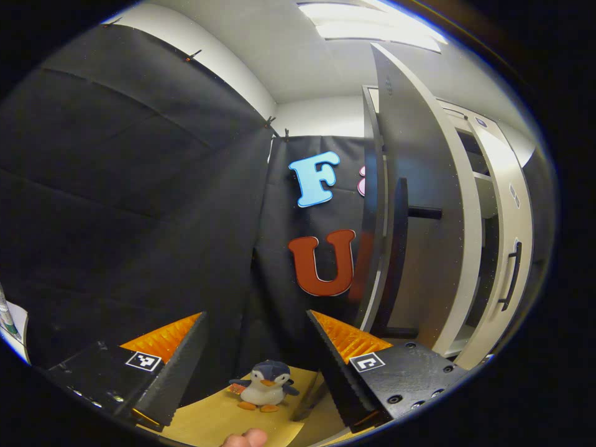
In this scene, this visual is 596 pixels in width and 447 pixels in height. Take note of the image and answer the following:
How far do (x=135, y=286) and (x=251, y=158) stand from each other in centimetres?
76.8

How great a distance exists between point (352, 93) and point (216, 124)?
1.621 metres

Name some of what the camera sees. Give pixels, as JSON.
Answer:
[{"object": "penguin toy", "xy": [263, 385]}]

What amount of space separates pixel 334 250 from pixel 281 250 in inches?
9.84

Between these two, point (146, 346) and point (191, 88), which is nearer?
point (146, 346)

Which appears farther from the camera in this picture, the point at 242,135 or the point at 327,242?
the point at 327,242

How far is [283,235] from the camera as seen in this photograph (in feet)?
3.182

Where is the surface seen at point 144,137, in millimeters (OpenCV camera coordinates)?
(-389, -267, 368)

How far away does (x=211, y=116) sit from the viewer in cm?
58.9

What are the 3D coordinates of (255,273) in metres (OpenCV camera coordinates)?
(-0.200, 0.270, 0.920)

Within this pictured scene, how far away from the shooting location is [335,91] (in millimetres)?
1546

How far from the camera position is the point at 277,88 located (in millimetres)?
1610

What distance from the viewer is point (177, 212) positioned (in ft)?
1.732

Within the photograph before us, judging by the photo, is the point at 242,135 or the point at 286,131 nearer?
the point at 242,135

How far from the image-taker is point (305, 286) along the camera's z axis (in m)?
0.907

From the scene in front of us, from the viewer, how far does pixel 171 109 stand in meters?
0.415

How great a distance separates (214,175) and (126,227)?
1.254ft

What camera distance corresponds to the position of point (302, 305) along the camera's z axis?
900 mm
